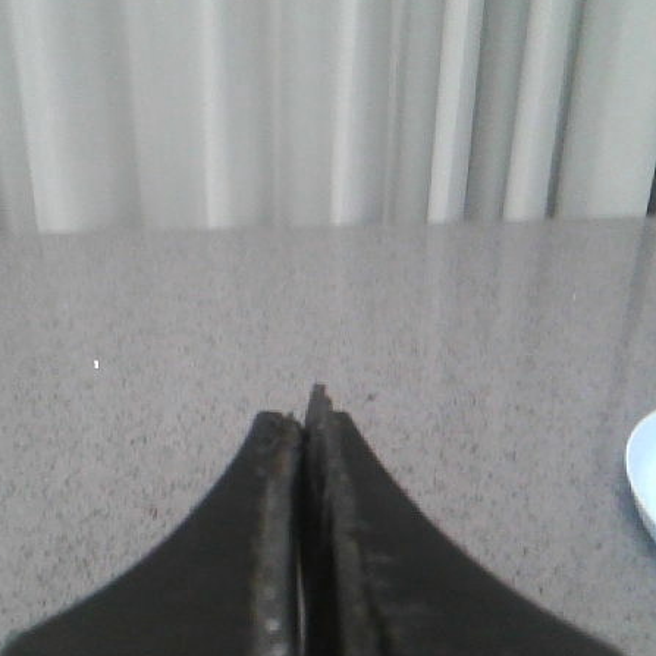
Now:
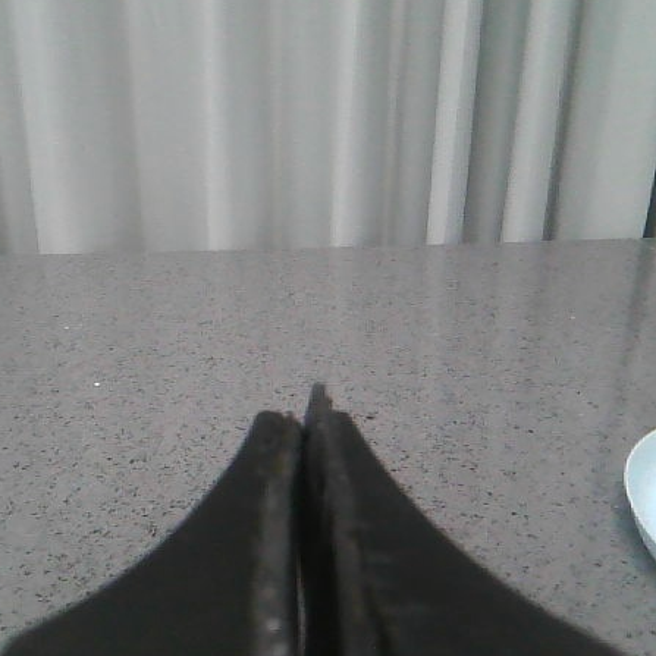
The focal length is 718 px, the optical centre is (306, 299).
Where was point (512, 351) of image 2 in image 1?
[514, 331]
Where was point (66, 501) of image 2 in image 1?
[67, 482]
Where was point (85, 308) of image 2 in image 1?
[84, 288]
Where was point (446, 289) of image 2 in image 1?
[447, 269]
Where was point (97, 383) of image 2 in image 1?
[97, 363]
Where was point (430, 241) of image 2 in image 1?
[431, 219]
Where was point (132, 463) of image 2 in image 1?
[133, 443]
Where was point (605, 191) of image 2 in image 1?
[608, 169]
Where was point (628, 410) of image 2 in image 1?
[630, 390]
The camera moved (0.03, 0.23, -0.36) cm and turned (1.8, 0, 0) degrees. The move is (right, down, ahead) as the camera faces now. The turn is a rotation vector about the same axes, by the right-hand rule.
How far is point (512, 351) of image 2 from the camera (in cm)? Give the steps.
In image 1: (514, 331)
Lens distortion: small
With the camera's turn undone = (514, 331) rotated by (-1.8, 0, 0) degrees = (514, 354)
Shift in y = 354 − 351 = 3 px, too small to triangulate
Estimated depth ≈ 54.7 cm
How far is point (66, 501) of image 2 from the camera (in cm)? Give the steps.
In image 1: (67, 482)
Lens distortion: small
With the camera's turn undone = (67, 482) rotated by (-1.8, 0, 0) degrees = (65, 506)
Shift in y = 506 − 501 = 5 px, too small to triangulate
Estimated depth ≈ 38.5 cm
